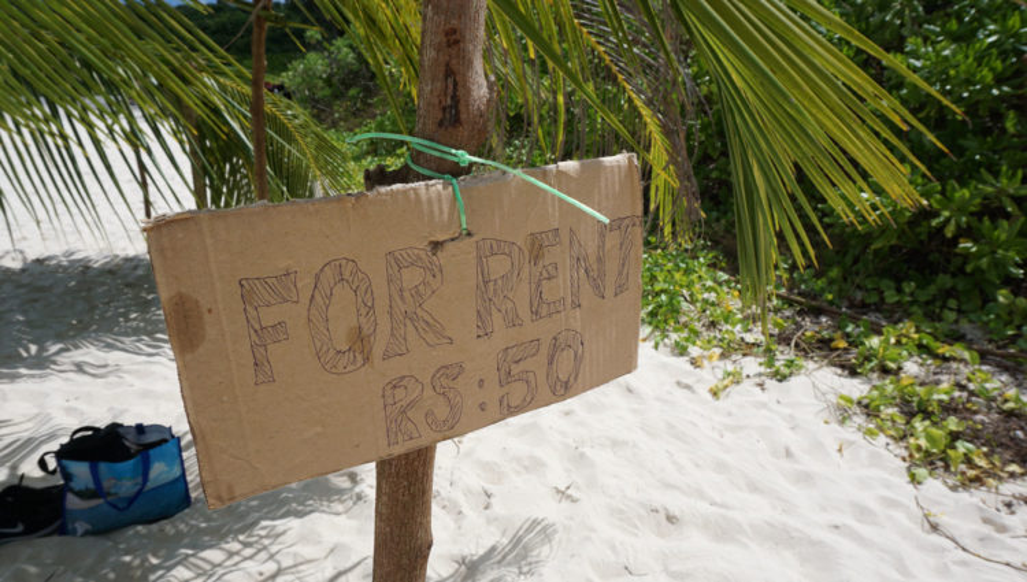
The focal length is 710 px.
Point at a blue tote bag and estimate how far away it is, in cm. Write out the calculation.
Location: (125, 481)
Opposite edges: (63, 510), (181, 455)
Size in the image = √((181 - 63)² + (510 - 455)²) = 130 px
Real size ≈ 36.0 cm
Distance = focal length × real size / size in the image = 710 × 36.0 / 130 = 196.6 cm
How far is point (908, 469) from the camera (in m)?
2.318
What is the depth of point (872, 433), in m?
2.450
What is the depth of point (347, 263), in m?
1.037
